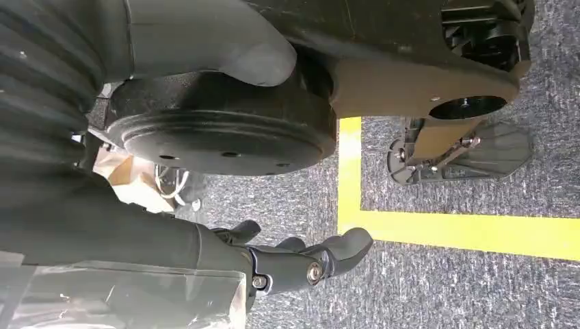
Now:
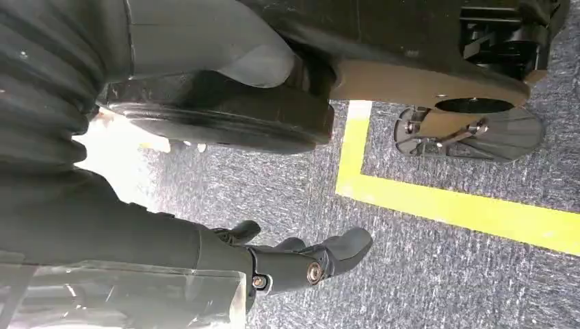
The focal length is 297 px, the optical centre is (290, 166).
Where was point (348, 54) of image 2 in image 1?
[345, 54]
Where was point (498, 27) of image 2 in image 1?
[476, 28]
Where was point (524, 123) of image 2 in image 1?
[511, 137]
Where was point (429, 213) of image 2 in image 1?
[438, 240]
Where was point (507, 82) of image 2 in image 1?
[498, 74]
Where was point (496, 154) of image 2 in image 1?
[491, 170]
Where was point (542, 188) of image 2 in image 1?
[545, 198]
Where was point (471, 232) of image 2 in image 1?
[485, 254]
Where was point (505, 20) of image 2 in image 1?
[482, 19]
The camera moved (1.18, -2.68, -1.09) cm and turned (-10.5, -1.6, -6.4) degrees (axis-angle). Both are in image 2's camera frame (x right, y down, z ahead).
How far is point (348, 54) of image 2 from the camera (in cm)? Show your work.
In image 1: (345, 54)
Lens distortion: small
With the camera's turn undone = (345, 54) rotated by (10.5, 1.6, 6.4) degrees = (376, -6)
Shift in y = -6 - 54 = -60 px
Pixels from centre = -6 - 166 = -172 px
Depth = (focal length * move down - pixels from centre * move ahead) / shift = (297 * (-2.68) - (-172) * (-1.09)) / (-60) = (-795.96 - 187.48) / (-60) = -983.44 / (-60) = 16.4 cm
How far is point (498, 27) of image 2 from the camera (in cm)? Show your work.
In image 1: (476, 28)
Lens distortion: small
With the camera's turn undone = (476, 28) rotated by (10.5, 1.6, 6.4) degrees = (528, -23)
Shift in y = -23 - 27 = -50 px
Pixels from centre = -23 - 166 = -189 px
Depth = (focal length * move down - pixels from centre * move ahead) / shift = (297 * (-2.68) - (-189) * (-1.09)) / (-50) = (-795.96 - 206.01) / (-50) = -1001.97 / (-50) = 20.0 cm
